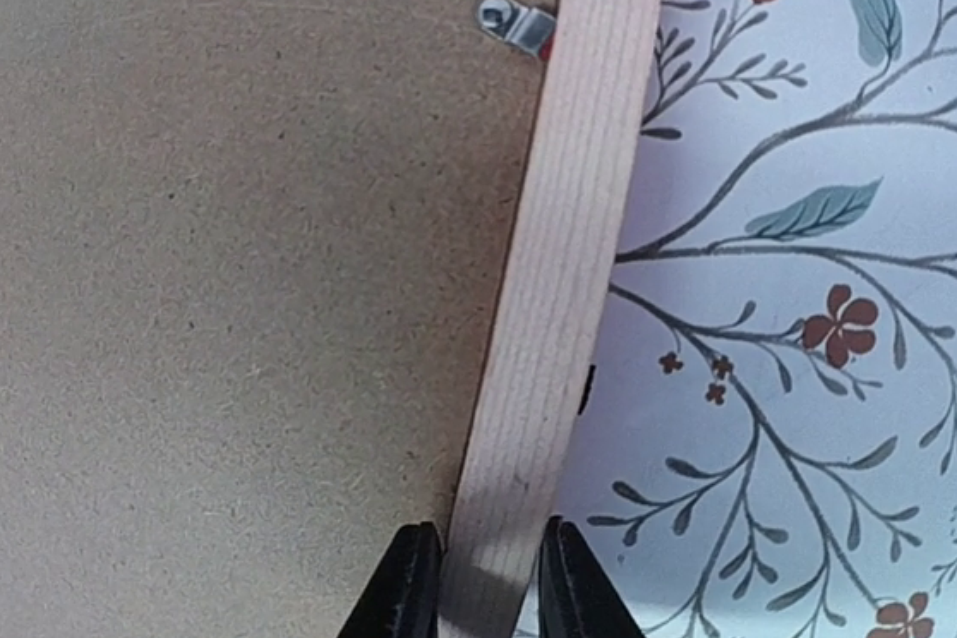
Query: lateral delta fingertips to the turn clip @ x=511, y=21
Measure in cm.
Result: Maybe 0.5 cm right.
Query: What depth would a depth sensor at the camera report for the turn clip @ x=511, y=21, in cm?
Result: I'd estimate 10.2 cm.
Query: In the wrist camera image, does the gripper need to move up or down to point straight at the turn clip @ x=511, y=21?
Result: Direction: up.
